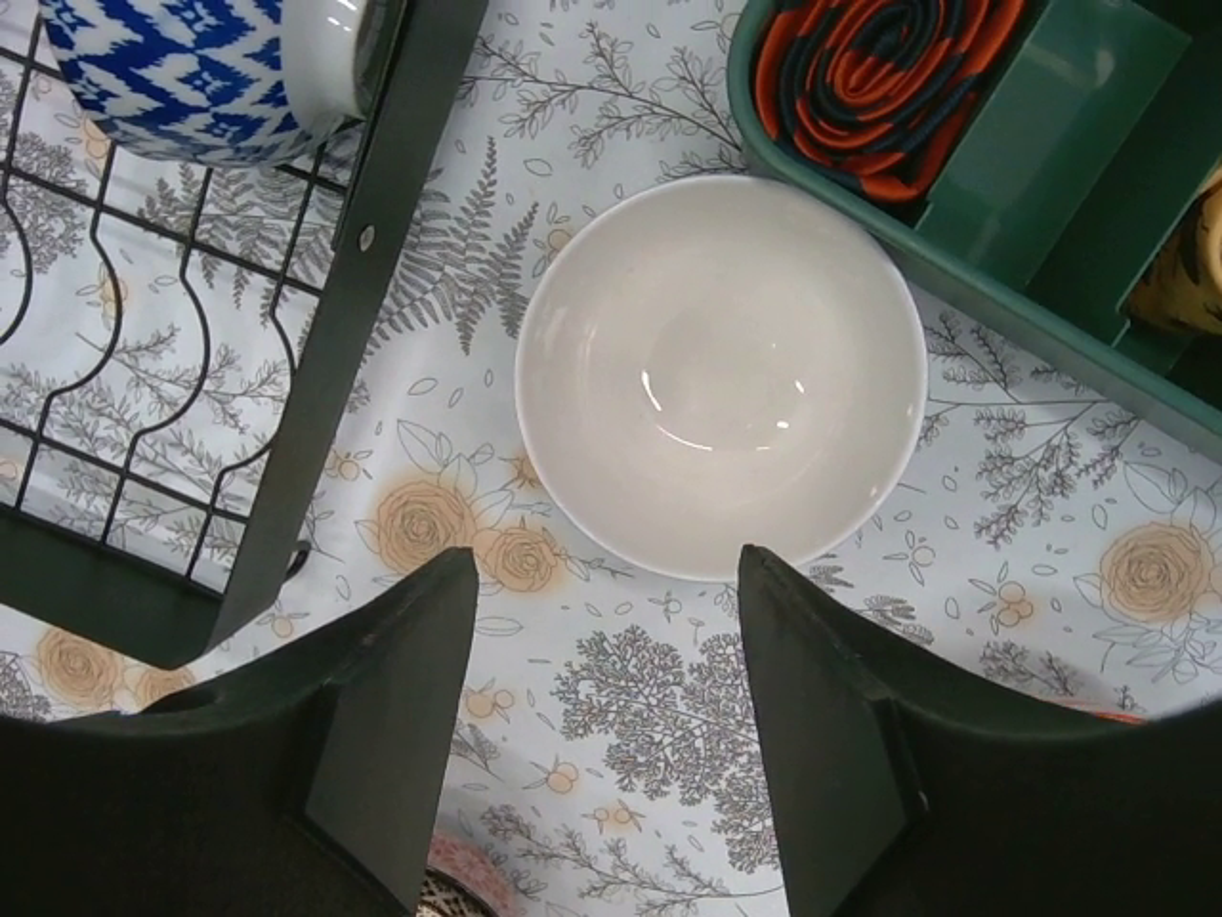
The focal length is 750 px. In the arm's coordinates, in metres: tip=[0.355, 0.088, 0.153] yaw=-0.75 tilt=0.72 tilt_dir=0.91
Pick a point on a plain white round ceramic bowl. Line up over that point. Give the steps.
Plain white round ceramic bowl: at (722, 373)
Where the gripper would land: (635, 475)
Offset right in the picture ≈ 0.030 m
Offset up in the picture ≈ 0.032 m
Picture right, in the arm's axes = (cos(yaw), sin(yaw)) = (cos(-0.75), sin(-0.75)) = (0.732, -0.682)
Picture up, in the arm's axes = (-sin(yaw), cos(yaw)) = (0.682, 0.732)
Move = offset right × picture right + offset up × picture up = 0.030 × (0.732, -0.682) + 0.032 × (0.682, 0.732) = (0.044, 0.003) m
New position = tip + move = (0.355, 0.088) + (0.044, 0.003) = (0.399, 0.091) m
Distance to move = √(0.044² + 0.003²) = 0.044 m
Lined up already (within 0.02 m)? 0.044 ≥ 0.02, so no
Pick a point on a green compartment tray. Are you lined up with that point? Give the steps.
Green compartment tray: at (1089, 151)
Where the gripper would land: (635, 475)
Offset right in the picture ≈ 0.151 m
Offset up in the picture ≈ 0.106 m
Picture right, in the arm's axes = (cos(yaw), sin(yaw)) = (cos(-0.75), sin(-0.75)) = (0.732, -0.682)
Picture up, in the arm's axes = (-sin(yaw), cos(yaw)) = (0.682, 0.732)
Move = offset right × picture right + offset up × picture up = 0.151 × (0.732, -0.682) + 0.106 × (0.682, 0.732) = (0.183, -0.025) m
New position = tip + move = (0.355, 0.088) + (0.183, -0.025) = (0.538, 0.063) m
Distance to move = √(0.183² + (-0.025)²) = 0.185 m
Lined up (within 0.02 m)? 0.185 ≥ 0.02, so no
